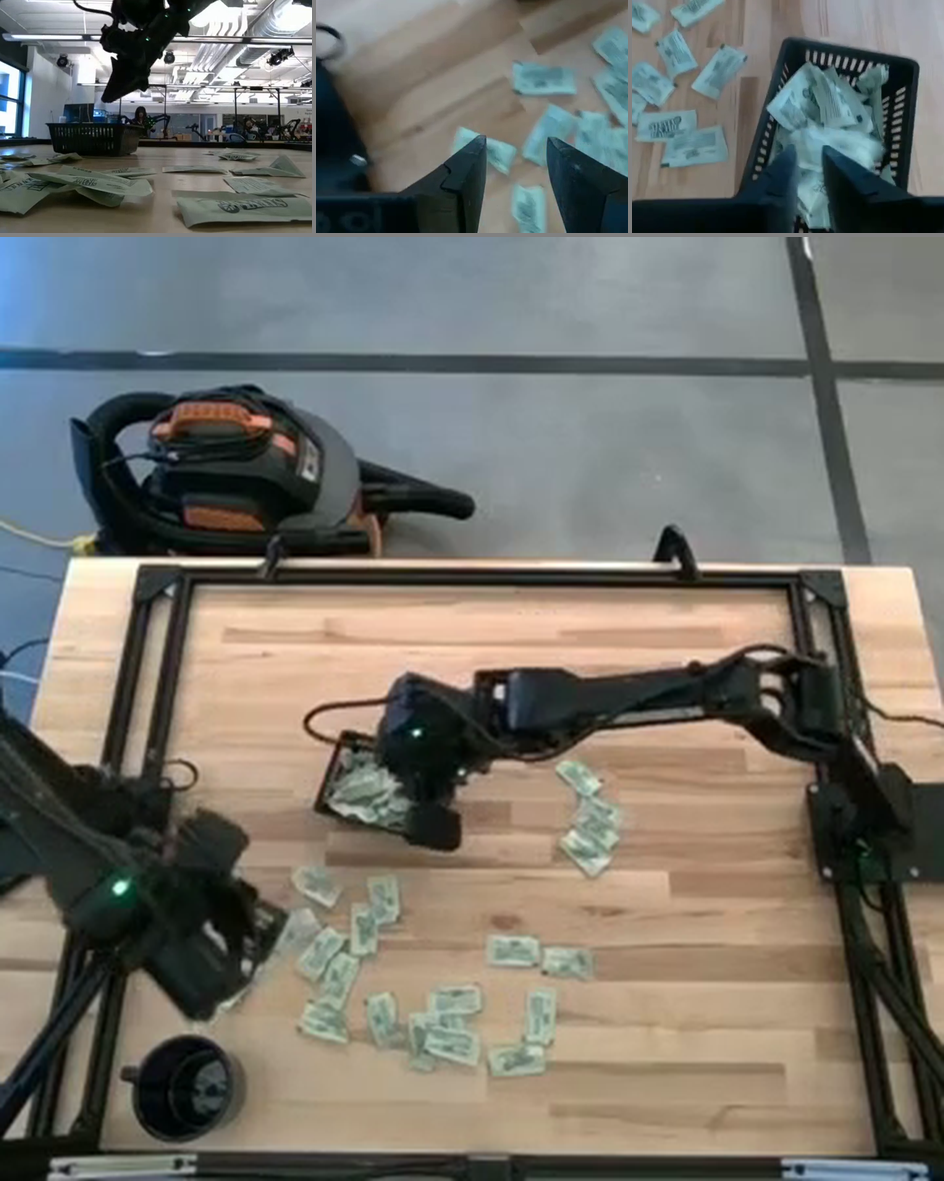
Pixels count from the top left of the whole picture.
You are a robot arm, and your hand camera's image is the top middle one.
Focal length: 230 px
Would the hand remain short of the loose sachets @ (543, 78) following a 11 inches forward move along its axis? no
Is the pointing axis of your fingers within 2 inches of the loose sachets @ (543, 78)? yes
